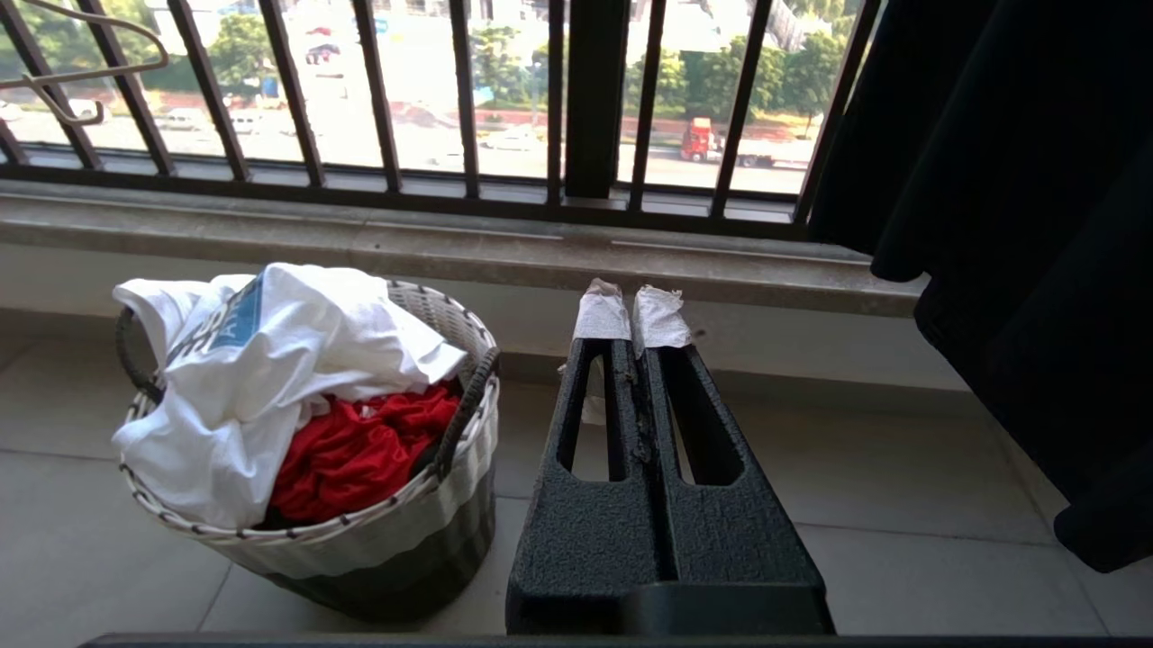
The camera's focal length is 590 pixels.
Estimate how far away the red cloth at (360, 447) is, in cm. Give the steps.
Physical size ≈ 10.1 cm
Edges: (323, 415), (402, 485)
Apparent size = sqrt((402 - 323)^2 + (485 - 415)^2) = 106 px
Depth = focal length * physical size / apparent size = 590 * 10.1 / 106 = 56.2 cm
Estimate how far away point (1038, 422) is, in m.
0.374
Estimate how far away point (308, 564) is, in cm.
54.1
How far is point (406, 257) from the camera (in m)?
0.906
